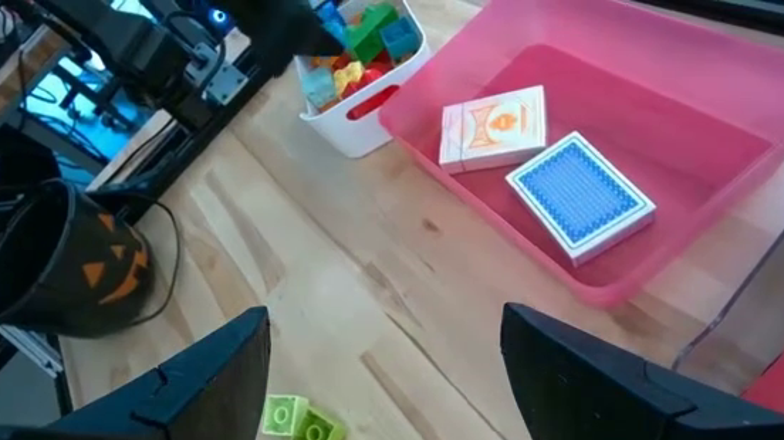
Query: In a horizontally mirrored copy of this shot, the blue square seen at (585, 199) sits on which side of the blue block seen at (399, 33), left or right?
Result: left
Query: If the robot grabbed the blue block seen at (399, 33) when it meant to grab the blue square, did it err to the left or right?
Result: left
